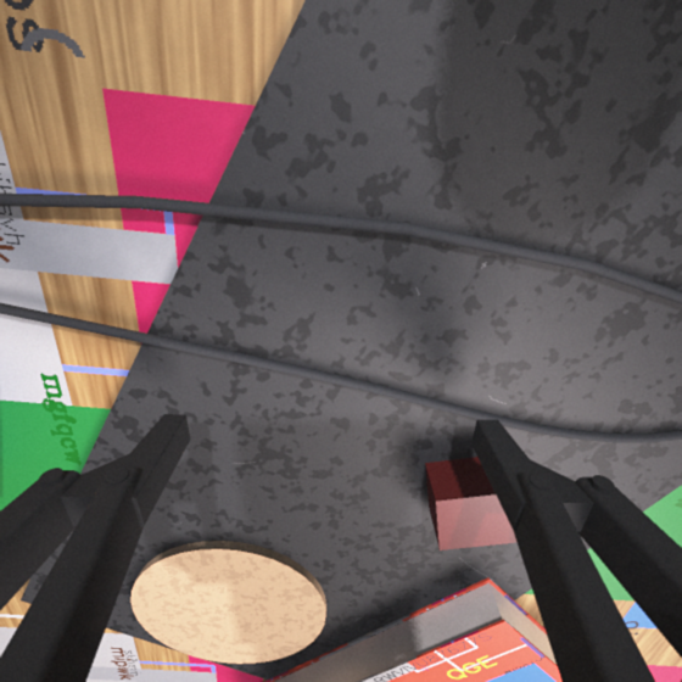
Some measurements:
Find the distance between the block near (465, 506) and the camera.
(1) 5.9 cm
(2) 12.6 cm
(2)
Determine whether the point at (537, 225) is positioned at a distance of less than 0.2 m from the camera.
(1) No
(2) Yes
(2)
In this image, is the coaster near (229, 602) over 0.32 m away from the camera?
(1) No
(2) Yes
(1)
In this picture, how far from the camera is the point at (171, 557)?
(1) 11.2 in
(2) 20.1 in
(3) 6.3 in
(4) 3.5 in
(3)
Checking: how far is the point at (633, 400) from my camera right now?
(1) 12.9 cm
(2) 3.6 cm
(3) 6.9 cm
(1)
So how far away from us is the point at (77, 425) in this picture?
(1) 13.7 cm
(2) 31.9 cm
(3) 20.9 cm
(1)
